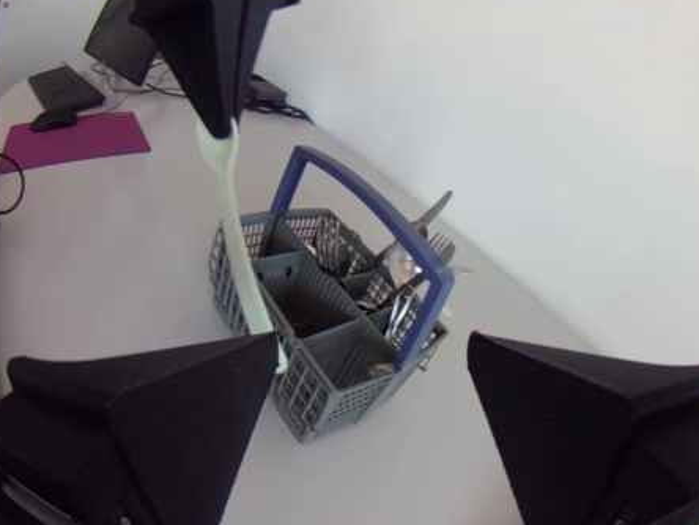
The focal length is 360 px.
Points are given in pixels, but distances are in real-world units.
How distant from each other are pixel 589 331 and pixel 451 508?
1.807ft

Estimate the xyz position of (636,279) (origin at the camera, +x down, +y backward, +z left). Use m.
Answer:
(0.042, -0.554, -0.578)

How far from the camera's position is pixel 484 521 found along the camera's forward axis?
29.4cm

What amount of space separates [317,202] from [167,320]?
1.326 ft

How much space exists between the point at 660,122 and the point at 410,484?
0.74m

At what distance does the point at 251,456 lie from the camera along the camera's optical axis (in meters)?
0.29

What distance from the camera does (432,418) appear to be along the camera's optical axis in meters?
0.39

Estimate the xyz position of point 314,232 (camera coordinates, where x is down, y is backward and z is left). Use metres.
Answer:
(-0.038, -0.456, 0.045)

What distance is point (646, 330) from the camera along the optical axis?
550 millimetres

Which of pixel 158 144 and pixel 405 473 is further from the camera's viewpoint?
pixel 158 144

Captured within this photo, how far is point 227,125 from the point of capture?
0.16 m

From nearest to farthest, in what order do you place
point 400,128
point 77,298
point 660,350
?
point 77,298 → point 660,350 → point 400,128

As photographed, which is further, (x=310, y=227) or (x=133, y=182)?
(x=133, y=182)

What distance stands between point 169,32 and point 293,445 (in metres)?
0.34

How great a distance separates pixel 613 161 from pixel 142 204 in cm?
86.1

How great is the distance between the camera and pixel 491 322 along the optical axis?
1.938 feet

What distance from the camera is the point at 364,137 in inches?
38.35

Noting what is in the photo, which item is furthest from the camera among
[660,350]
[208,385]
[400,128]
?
[400,128]

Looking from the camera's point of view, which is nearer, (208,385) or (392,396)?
(208,385)

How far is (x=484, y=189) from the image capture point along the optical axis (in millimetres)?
764

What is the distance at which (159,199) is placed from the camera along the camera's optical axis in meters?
0.53

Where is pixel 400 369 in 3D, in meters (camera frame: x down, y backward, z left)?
(0.088, -0.281, -0.041)

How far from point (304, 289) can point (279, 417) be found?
0.14 m
